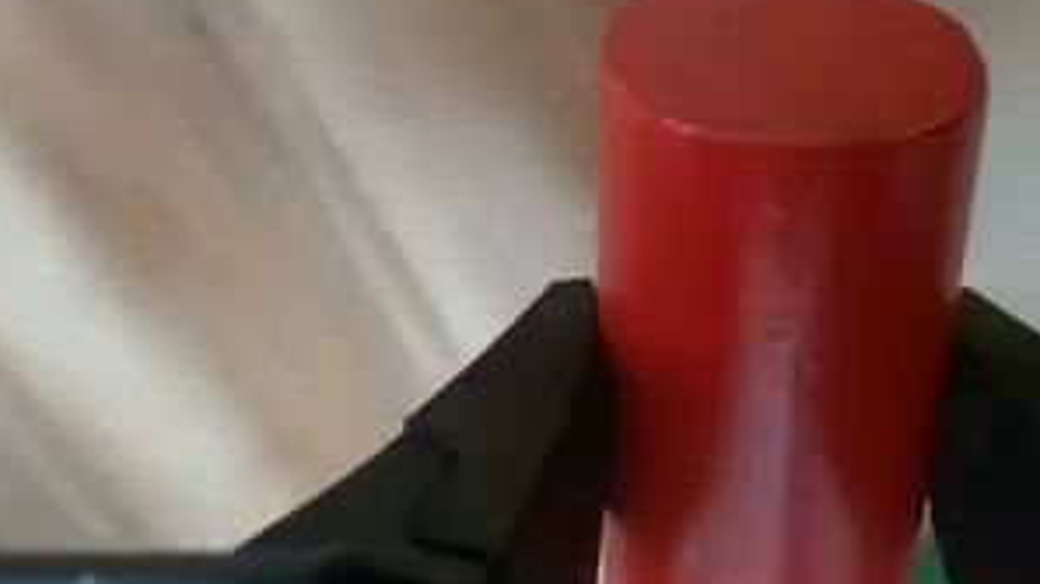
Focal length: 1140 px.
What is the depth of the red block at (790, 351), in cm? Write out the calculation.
Actual size ≈ 2.5 cm
Endpoints: (611, 351), (947, 351)
Size in pixels = 947 − 611 = 336 px
Distance = focal length × actual size / size in pixels = 1140 × 2.5 / 336 = 8.5 cm
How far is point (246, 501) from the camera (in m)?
0.141
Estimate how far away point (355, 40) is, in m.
0.115
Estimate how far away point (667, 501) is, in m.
0.089
